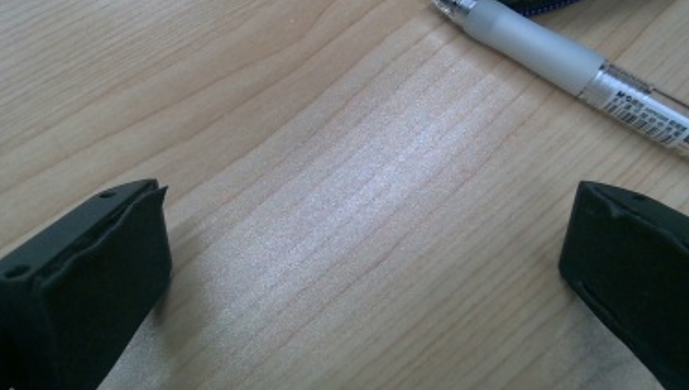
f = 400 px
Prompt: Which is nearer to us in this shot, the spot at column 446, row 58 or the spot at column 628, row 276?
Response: The spot at column 628, row 276

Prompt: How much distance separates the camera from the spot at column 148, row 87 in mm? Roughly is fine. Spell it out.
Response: One hundred seventeen millimetres

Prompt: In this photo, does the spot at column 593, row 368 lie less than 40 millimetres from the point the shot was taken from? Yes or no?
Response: No

